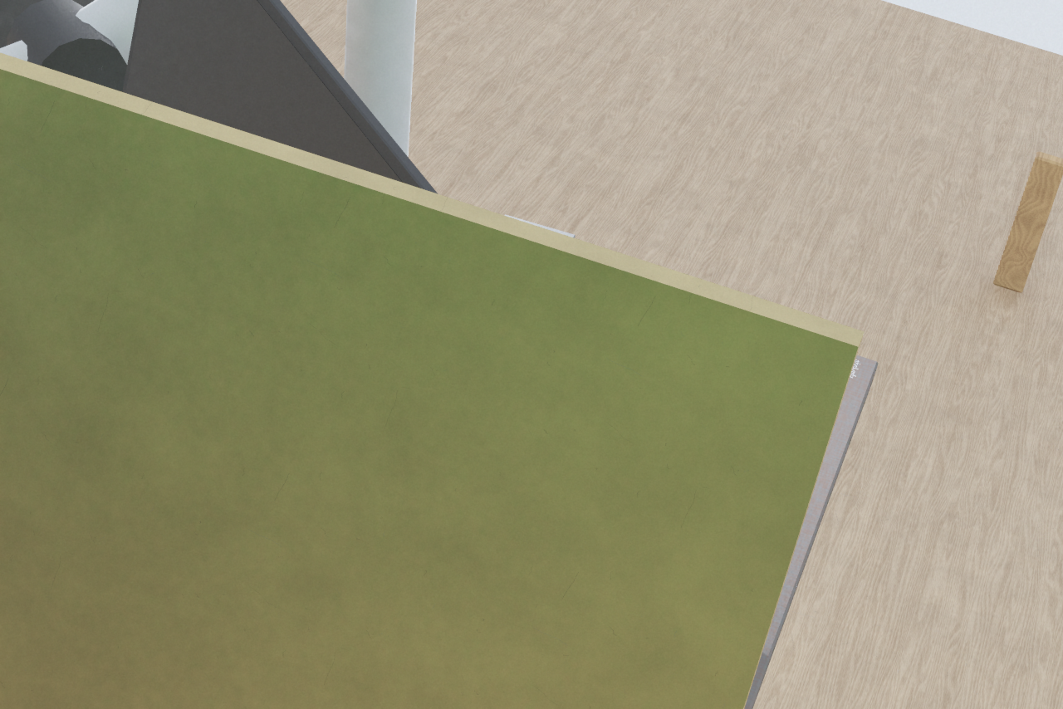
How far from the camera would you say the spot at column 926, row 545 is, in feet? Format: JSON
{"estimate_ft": 13.2}

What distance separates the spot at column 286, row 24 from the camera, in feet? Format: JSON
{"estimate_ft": 5.6}

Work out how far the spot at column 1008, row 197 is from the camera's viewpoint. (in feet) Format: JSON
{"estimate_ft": 17.9}

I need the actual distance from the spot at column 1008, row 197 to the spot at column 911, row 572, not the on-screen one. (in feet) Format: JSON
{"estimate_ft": 5.6}

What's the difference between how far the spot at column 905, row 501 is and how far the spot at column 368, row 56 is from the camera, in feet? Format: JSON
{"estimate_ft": 6.0}

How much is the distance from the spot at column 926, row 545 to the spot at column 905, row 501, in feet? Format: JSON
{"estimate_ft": 0.4}

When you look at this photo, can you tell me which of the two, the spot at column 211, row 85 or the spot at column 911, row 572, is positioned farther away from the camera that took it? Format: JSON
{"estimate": "spot at column 911, row 572"}

